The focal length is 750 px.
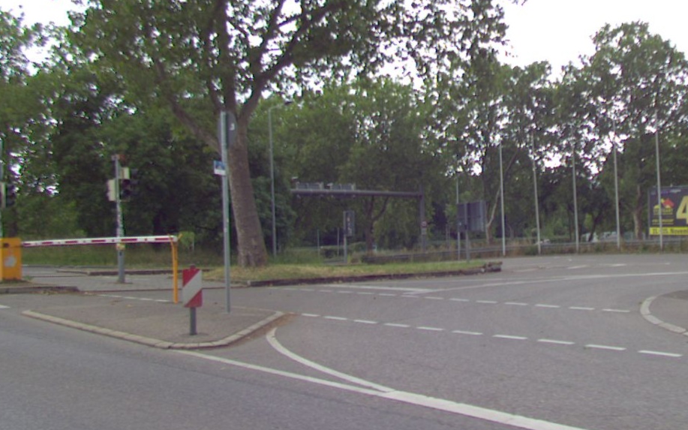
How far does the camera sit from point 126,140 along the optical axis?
37310mm

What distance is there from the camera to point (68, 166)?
39.6 metres

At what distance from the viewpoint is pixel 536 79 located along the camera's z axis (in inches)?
1920

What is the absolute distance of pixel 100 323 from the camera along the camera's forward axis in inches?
478

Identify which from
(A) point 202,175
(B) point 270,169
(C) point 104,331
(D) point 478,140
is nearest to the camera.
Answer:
(C) point 104,331

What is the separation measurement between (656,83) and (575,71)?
4988mm

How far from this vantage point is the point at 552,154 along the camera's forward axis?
176 feet

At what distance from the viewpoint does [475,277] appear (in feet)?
73.6

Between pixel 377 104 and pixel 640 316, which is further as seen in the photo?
pixel 377 104

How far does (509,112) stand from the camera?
167 feet

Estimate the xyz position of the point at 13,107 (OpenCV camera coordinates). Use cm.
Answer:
(-1621, -518, 4003)

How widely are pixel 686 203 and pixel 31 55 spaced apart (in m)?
37.7

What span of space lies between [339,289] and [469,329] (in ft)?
27.4

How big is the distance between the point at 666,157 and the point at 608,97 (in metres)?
4.95

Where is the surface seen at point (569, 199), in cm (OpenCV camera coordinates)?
(1482, -96, 4774)

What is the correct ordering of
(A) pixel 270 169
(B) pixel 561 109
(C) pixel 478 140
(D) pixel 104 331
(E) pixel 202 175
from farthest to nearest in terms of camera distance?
(C) pixel 478 140, (B) pixel 561 109, (A) pixel 270 169, (E) pixel 202 175, (D) pixel 104 331

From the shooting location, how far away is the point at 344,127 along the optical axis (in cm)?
6054

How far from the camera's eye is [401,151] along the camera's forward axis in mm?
62618

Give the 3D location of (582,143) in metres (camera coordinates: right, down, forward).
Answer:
(15.62, -4.56, 47.40)

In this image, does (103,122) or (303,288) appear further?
(103,122)

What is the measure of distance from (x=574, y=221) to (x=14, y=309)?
39.5m

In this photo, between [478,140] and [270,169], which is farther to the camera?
[478,140]

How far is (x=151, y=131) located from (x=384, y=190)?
24095mm
